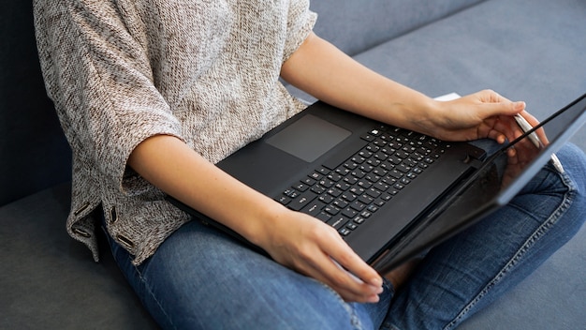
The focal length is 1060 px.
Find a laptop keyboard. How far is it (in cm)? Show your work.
Position in the image: (363, 178)
Edges: (296, 210), (447, 142)
Apparent span = sqrt((447 - 296)**2 + (210 - 142)**2) = 166 px
Actual span ~ 21.8 cm
Depth = focal length * actual span / apparent span = 1060 * 21.8 / 166 = 139.2 cm
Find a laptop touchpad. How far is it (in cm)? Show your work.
Position in the image: (309, 138)
Edges: (267, 142), (351, 132)
Apparent span = sqrt((351 - 267)**2 + (142 - 132)**2) = 85 px
Actual span ~ 11.9 cm
Depth = focal length * actual span / apparent span = 1060 * 11.9 / 85 = 148.4 cm
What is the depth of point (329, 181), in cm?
138.8
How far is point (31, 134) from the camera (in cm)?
158.4
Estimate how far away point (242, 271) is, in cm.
128.0
